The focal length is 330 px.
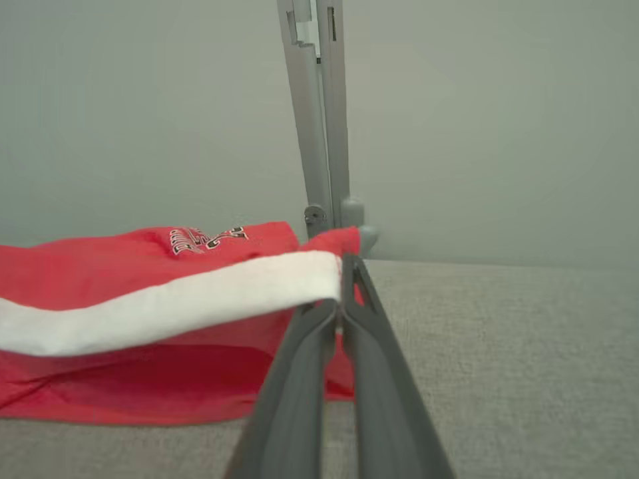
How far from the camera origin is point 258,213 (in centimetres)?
55.7

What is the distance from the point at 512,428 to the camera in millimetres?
158

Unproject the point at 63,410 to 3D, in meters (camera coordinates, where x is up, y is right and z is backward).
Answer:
(-0.094, -0.140, -0.178)

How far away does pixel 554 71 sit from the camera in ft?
1.189

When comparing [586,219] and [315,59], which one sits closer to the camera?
[315,59]

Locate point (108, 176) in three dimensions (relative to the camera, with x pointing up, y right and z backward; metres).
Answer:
(0.107, -0.361, -0.565)

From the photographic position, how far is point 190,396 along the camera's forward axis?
17.4cm

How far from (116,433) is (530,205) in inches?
20.91

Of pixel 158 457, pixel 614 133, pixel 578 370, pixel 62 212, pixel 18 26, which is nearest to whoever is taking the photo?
pixel 158 457

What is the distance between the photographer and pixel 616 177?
1.373ft

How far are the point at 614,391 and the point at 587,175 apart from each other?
366mm

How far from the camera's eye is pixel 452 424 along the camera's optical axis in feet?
0.531

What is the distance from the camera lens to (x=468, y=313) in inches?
8.64

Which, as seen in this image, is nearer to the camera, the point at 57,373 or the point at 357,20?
the point at 57,373

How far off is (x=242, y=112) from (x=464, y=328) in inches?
15.47

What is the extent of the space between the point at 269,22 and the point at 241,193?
0.246 meters

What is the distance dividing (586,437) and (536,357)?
0.046m

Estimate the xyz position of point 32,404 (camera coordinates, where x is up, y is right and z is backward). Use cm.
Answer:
(-9.3, -16.1, -18.1)

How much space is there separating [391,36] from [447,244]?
32.1 centimetres

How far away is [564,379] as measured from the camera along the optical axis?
0.176 m

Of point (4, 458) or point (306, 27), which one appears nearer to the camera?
point (4, 458)

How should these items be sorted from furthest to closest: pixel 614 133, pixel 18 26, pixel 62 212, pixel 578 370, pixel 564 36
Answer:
pixel 62 212, pixel 18 26, pixel 614 133, pixel 564 36, pixel 578 370

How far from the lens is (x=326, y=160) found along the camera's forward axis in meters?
0.491
